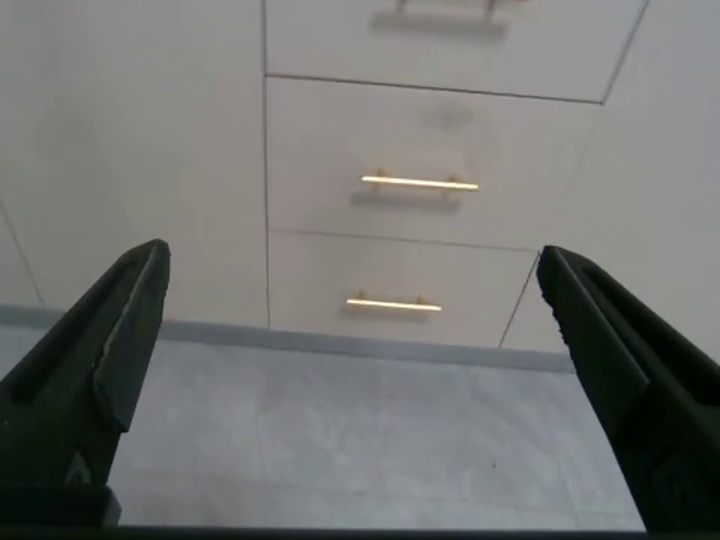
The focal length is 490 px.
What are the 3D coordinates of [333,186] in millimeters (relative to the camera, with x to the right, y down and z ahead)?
(-33, -102, 600)

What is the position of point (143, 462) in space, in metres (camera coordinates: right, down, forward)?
(-0.324, 0.288, 0.704)

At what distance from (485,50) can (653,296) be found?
0.44 metres

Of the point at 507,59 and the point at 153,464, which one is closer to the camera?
the point at 507,59

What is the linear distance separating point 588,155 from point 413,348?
422 millimetres

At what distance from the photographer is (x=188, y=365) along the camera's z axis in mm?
813

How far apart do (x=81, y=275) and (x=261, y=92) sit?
0.41 meters

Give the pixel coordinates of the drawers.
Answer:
(429, 135)

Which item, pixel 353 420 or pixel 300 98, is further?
pixel 353 420

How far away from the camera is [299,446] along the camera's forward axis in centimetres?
73.5

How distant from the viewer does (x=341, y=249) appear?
0.66 m

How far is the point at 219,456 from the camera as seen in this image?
71.7 cm

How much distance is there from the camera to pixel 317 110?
53.9cm

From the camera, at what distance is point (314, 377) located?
32.26 inches

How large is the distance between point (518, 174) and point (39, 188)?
0.60m

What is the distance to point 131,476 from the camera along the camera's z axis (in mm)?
691

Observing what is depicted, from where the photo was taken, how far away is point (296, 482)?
0.71 m
